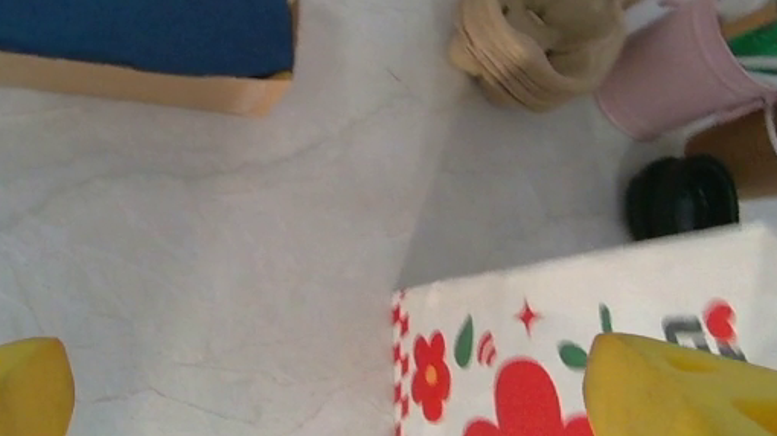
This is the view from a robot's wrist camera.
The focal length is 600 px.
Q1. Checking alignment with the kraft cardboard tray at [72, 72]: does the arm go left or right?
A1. left

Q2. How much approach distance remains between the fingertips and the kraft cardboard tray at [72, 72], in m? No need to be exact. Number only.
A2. 0.23

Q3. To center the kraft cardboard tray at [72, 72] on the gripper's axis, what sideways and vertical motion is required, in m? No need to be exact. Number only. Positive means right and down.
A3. (-0.13, 0.03)

